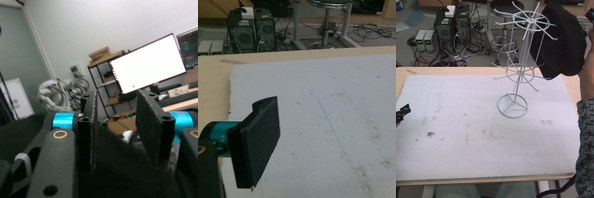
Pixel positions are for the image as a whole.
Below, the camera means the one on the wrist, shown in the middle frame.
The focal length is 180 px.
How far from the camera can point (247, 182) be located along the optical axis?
71 millimetres

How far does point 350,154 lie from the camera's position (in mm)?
212

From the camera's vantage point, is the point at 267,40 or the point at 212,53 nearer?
the point at 212,53

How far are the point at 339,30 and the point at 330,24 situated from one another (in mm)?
199

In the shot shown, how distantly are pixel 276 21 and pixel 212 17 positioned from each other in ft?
2.421

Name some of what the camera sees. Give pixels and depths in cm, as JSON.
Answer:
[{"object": "stained white mat", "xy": [357, 102], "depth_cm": 28.7}]

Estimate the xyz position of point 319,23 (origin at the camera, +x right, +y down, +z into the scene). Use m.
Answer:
(0.322, -1.060, 2.491)

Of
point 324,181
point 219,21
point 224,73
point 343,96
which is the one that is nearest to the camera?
point 324,181

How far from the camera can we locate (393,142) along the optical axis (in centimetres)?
22.3

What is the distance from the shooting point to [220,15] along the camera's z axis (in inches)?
87.14

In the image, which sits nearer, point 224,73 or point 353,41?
point 224,73

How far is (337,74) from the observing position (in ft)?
1.154

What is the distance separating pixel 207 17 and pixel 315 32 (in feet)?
4.234

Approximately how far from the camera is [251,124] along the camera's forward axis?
7.1 centimetres

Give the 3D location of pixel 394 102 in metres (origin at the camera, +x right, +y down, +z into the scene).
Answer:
(0.168, 0.006, 0.287)

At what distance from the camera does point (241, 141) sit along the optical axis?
6.7 cm

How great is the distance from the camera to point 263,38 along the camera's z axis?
1.590m

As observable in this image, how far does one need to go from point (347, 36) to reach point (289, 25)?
74.8cm
